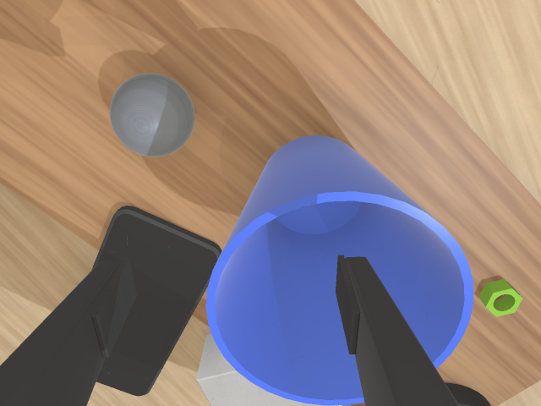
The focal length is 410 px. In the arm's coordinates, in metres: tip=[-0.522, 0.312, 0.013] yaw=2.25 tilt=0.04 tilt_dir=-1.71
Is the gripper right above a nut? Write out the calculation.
Nut: pixel (505, 302)
Going straight down, the gripper lands at: (242, 233)
Gap right in the image: about 0.154 m
Gap up in the image: about -0.107 m
Image right, in the arm's axes = (cos(yaw), sin(yaw)) = (cos(2.25), sin(2.25)) = (-0.628, 0.778)
Image up, in the arm's axes = (-sin(yaw), cos(yaw)) = (-0.778, -0.628)
Move = gap right * image right + gap up * image up = 0.154 * (-0.628, 0.778) + (-0.107) * (-0.778, -0.628) = (-0.013, 0.187) m
Goal = tip + move = (-0.522, 0.312) + (-0.013, 0.187) = (-0.535, 0.499) m
Distance to move = sqrt((-0.013)^2 + 0.187^2) = 0.187 m
Lined up (within 0.02 m)? 0.187 >= 0.02, so no
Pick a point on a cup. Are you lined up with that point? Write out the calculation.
Cup: pixel (297, 269)
Going straight down, the gripper lands at: (242, 233)
Gap right in the image: about 0.020 m
Gap up in the image: about -0.060 m
Image right, in the arm's axes = (cos(yaw), sin(yaw)) = (cos(2.25), sin(2.25)) = (-0.628, 0.778)
Image up, in the arm's axes = (-sin(yaw), cos(yaw)) = (-0.778, -0.628)
Move = gap right * image right + gap up * image up = 0.020 * (-0.628, 0.778) + (-0.060) * (-0.778, -0.628) = (0.034, 0.053) m
Goal = tip + move = (-0.522, 0.312) + (0.034, 0.053) = (-0.488, 0.365) m
Distance to move = sqrt(0.034^2 + 0.053^2) = 0.063 m
Lined up (within 0.02 m)? 0.063 >= 0.02, so no
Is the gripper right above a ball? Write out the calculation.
Ball: pixel (152, 114)
Going straight down, the gripper lands at: (242, 233)
Gap right in the image: about -0.044 m
Gap up in the image: about 0.022 m
Image right, in the arm's axes = (cos(yaw), sin(yaw)) = (cos(2.25), sin(2.25)) = (-0.628, 0.778)
Image up, in the arm's axes = (-sin(yaw), cos(yaw)) = (-0.778, -0.628)
Move = gap right * image right + gap up * image up = -0.044 * (-0.628, 0.778) + 0.022 * (-0.778, -0.628) = (0.011, -0.048) m
Goal = tip + move = (-0.522, 0.312) + (0.011, -0.048) = (-0.511, 0.264) m
Distance to move = sqrt(0.011^2 + (-0.048)^2) = 0.049 m
Lined up (within 0.02 m)? 0.049 >= 0.02, so no
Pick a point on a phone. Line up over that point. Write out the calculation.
Phone: pixel (161, 291)
Going straight down, the gripper lands at: (242, 233)
Gap right in the image: about -0.064 m
Gap up in the image: about -0.096 m
Image right, in the arm's axes = (cos(yaw), sin(yaw)) = (cos(2.25), sin(2.25)) = (-0.628, 0.778)
Image up, in the arm's axes = (-sin(yaw), cos(yaw)) = (-0.778, -0.628)
Move = gap right * image right + gap up * image up = -0.064 * (-0.628, 0.778) + (-0.096) * (-0.778, -0.628) = (0.115, 0.010) m
Goal = tip + move = (-0.522, 0.312) + (0.115, 0.010) = (-0.407, 0.322) m
Distance to move = sqrt(0.115^2 + 0.010^2) = 0.115 m
Lined up to begin with (within 0.02 m)? 0.115 >= 0.02, so no
